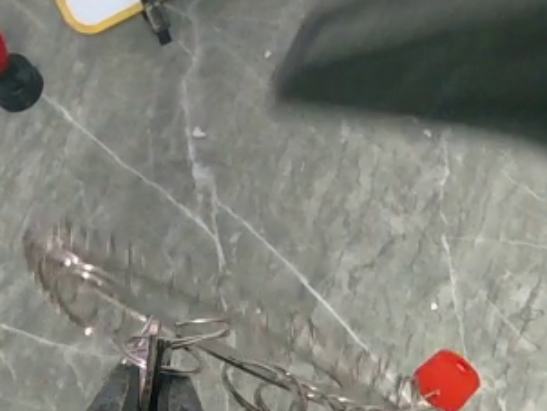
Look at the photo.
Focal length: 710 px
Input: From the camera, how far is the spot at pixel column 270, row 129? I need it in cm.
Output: Around 51.2 cm
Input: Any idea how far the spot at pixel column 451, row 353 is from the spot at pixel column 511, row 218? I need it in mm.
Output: Around 95 mm
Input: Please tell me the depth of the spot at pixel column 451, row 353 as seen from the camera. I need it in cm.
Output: Around 43.3 cm
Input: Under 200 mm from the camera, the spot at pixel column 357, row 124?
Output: No
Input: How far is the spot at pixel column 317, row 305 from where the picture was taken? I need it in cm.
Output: Around 45.9 cm
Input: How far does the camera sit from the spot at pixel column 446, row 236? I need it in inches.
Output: Around 18.3 in
